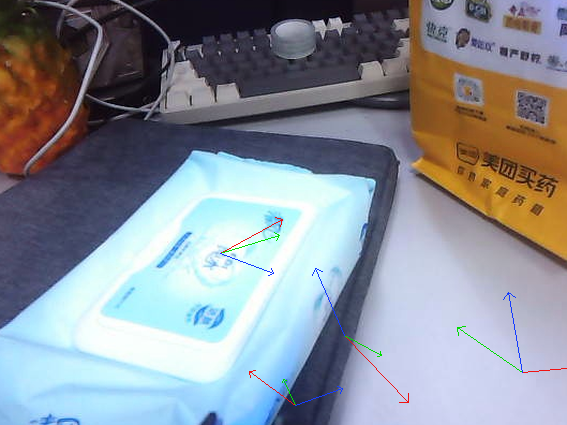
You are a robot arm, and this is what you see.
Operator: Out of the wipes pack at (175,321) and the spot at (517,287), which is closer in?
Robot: the wipes pack at (175,321)
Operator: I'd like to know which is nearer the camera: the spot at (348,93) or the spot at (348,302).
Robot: the spot at (348,302)
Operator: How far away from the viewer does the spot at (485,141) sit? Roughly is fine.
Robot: 31 cm
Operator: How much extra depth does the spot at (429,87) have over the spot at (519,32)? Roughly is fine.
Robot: 8 cm
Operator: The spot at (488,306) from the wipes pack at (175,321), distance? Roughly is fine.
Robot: 17 cm
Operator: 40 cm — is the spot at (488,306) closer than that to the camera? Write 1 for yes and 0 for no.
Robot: 1
